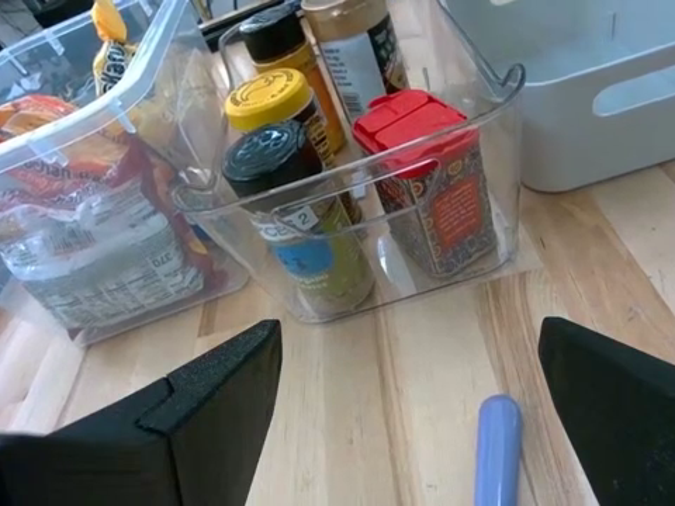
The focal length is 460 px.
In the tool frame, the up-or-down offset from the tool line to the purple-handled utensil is 0.081 metres down.
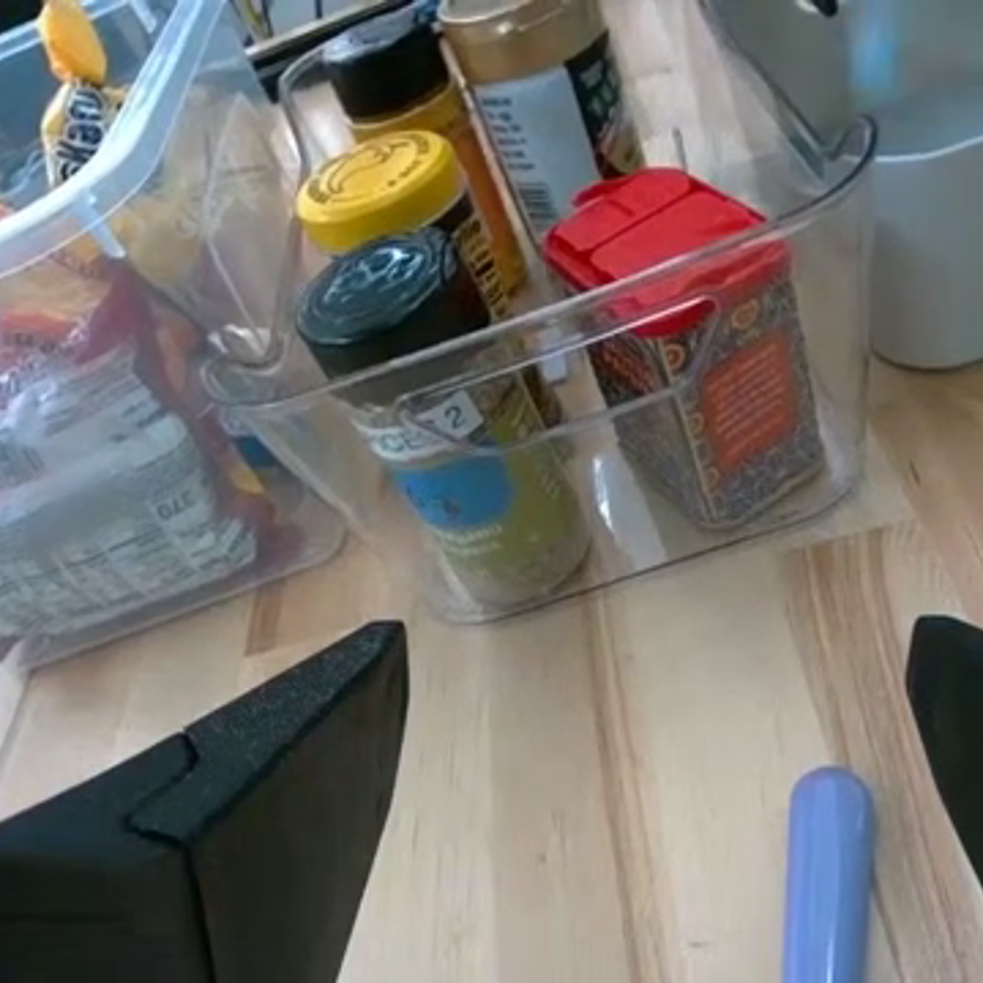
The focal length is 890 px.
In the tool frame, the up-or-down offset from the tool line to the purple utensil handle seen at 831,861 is 0.081 metres down.
